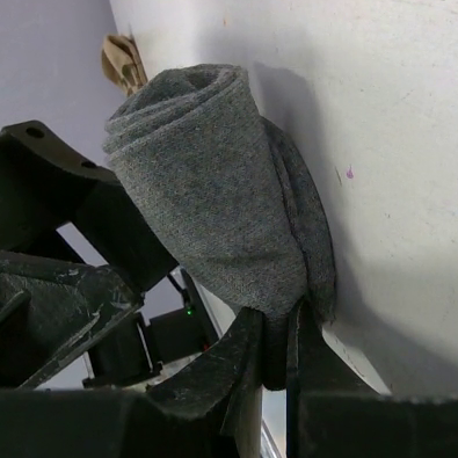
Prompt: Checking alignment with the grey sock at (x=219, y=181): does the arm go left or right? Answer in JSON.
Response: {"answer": "left"}

